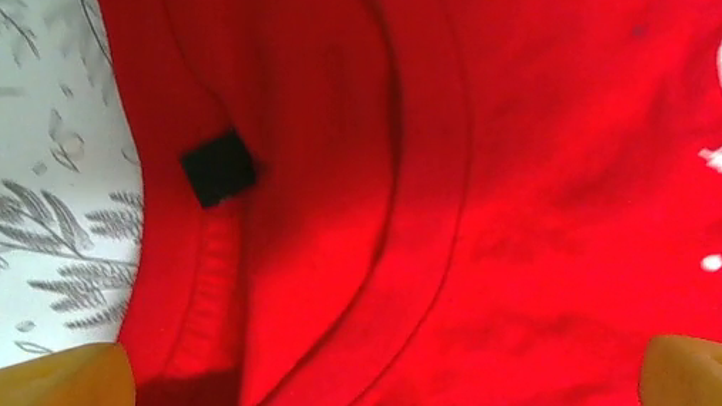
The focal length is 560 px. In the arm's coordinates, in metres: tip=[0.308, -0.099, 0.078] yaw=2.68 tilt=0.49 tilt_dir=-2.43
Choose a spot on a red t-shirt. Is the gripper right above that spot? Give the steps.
Red t-shirt: pixel (510, 54)
Where the gripper would land: (341, 287)
Gap right in the picture: about 0.049 m
Gap up in the picture: about 0.063 m
Picture right, in the arm's axes = (cos(yaw), sin(yaw)) = (cos(2.68), sin(2.68)) = (-0.895, 0.445)
Picture up, in the arm's axes = (-sin(yaw), cos(yaw)) = (-0.445, -0.895)
Move = gap right * picture right + gap up * picture up = 0.049 * (-0.895, 0.445) + 0.063 * (-0.445, -0.895) = (-0.072, -0.035) m
New position = tip + move = (0.308, -0.099) + (-0.072, -0.035) = (0.236, -0.134) m
Distance to move = sqrt((-0.072)^2 + (-0.035)^2) = 0.080 m
Lined up (within 0.02 m)? 0.080 >= 0.02, so no
